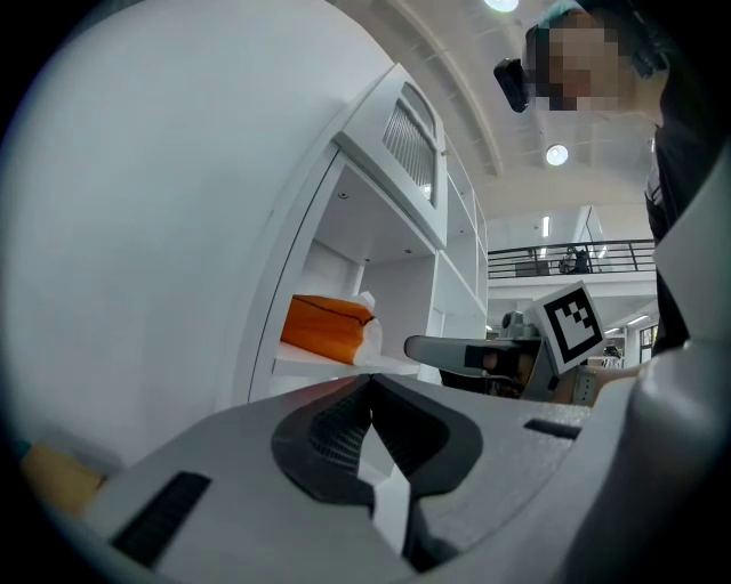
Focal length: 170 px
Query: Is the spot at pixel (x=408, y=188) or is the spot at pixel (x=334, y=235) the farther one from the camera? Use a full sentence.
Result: Of the pair the spot at pixel (x=408, y=188) and the spot at pixel (x=334, y=235), the one farther out is the spot at pixel (x=334, y=235).
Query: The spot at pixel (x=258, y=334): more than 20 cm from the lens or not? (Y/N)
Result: N.
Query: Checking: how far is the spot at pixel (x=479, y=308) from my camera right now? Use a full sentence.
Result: The camera is separated from the spot at pixel (x=479, y=308) by 71.6 cm.
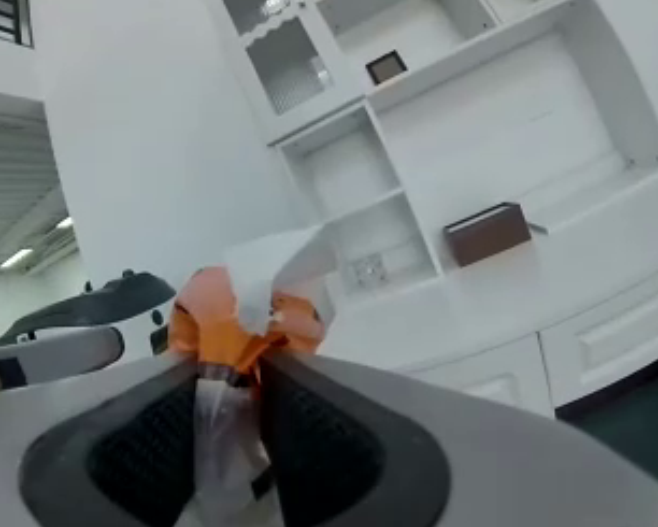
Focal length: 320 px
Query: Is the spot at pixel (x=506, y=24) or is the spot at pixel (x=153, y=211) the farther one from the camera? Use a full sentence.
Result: Of the pair the spot at pixel (x=506, y=24) and the spot at pixel (x=153, y=211), the one farther out is the spot at pixel (x=153, y=211).
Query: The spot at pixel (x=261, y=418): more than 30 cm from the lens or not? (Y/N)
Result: N.
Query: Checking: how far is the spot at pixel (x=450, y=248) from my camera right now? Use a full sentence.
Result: The camera is separated from the spot at pixel (x=450, y=248) by 90.4 cm.
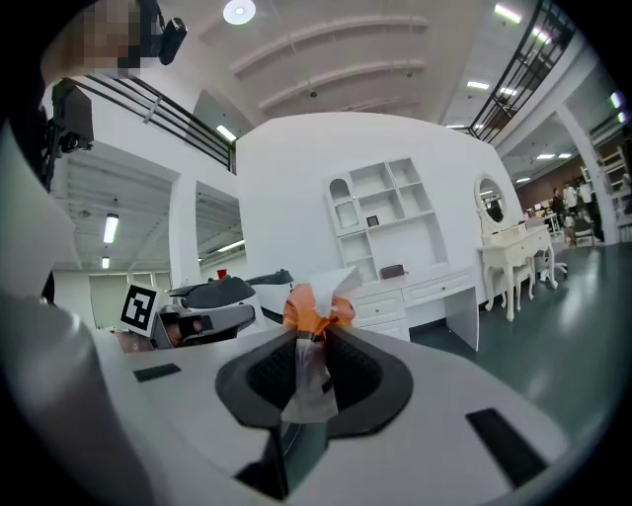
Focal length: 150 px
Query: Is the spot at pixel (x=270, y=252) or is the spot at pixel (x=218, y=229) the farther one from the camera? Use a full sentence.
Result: Of the pair the spot at pixel (x=270, y=252) and the spot at pixel (x=218, y=229), the one farther out is the spot at pixel (x=218, y=229).
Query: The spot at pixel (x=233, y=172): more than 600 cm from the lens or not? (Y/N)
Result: N.
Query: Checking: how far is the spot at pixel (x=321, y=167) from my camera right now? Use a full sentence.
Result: The camera is separated from the spot at pixel (x=321, y=167) by 176.9 cm.
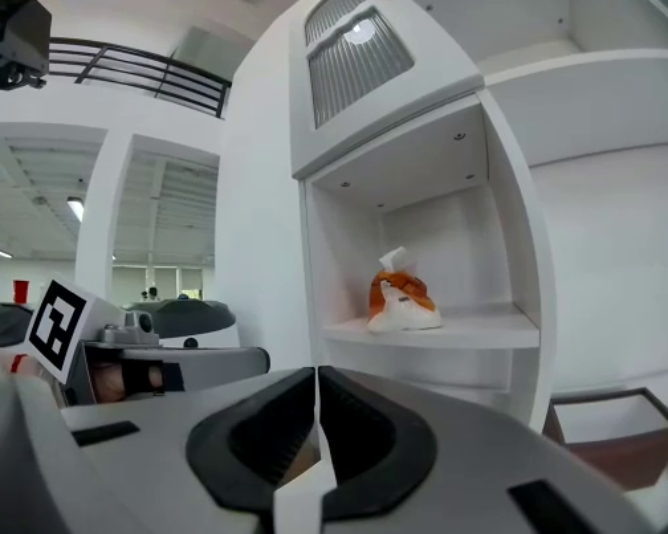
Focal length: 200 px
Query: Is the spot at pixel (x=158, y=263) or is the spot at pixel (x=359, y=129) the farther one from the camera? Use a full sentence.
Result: Of the pair the spot at pixel (x=158, y=263) and the spot at pixel (x=359, y=129), the one farther out is the spot at pixel (x=158, y=263).
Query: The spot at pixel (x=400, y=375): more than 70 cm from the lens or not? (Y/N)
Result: N.
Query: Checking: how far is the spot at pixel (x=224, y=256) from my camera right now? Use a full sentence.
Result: The camera is separated from the spot at pixel (x=224, y=256) by 127.1 cm.
